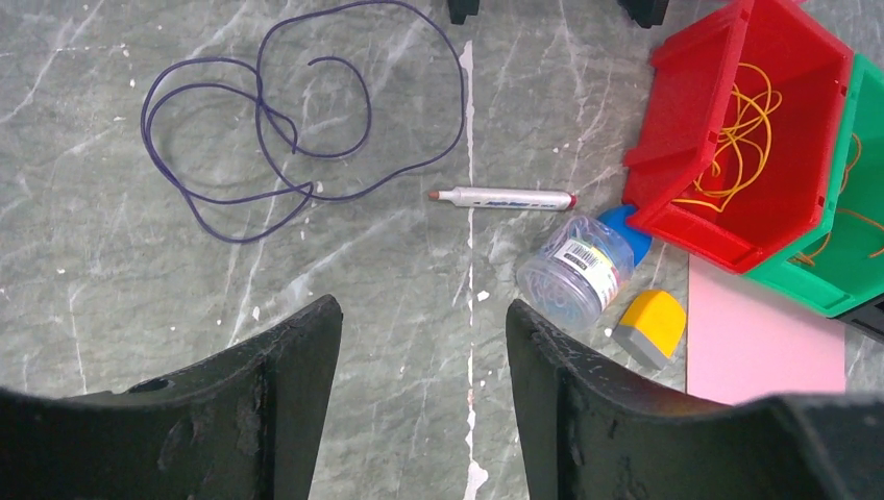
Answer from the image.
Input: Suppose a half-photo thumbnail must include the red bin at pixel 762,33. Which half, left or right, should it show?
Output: right
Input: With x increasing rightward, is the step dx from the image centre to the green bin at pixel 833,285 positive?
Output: yes
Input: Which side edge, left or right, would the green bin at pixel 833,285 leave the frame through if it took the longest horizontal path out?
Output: left
